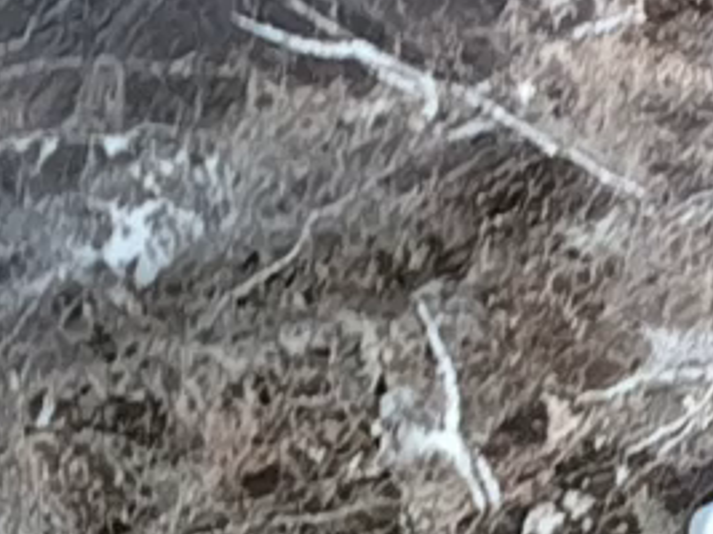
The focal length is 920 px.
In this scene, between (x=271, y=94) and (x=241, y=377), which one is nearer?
(x=241, y=377)

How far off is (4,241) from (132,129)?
5.8 cm

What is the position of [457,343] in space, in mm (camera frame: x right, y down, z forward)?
(34, 25, 303)

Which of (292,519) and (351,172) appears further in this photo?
(351,172)

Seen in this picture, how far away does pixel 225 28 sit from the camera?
32.3 centimetres

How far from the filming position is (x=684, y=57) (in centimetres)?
37.7

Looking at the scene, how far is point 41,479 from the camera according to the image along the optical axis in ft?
0.832

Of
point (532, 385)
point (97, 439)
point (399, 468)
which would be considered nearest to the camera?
point (97, 439)

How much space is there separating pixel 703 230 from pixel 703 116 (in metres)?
0.055

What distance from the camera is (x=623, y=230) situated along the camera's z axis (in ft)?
1.102

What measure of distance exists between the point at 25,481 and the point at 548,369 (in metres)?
0.172

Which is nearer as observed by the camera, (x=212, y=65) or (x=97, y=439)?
(x=97, y=439)

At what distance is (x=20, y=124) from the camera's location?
290mm

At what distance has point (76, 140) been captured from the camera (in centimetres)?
29.3

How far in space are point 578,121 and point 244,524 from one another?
0.644 ft

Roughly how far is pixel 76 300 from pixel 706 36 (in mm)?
292

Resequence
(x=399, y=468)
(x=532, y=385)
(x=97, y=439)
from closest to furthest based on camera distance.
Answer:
(x=97, y=439) → (x=399, y=468) → (x=532, y=385)

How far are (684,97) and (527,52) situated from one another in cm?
7.4

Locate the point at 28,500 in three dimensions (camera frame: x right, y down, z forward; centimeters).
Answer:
(-9.3, 7.0, 25.0)

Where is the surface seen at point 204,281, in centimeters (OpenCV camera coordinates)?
(-4.8, 0.5, 28.8)

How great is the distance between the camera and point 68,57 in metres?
0.302

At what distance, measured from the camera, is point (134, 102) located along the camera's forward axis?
0.303 metres

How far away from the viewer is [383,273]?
30.5 cm
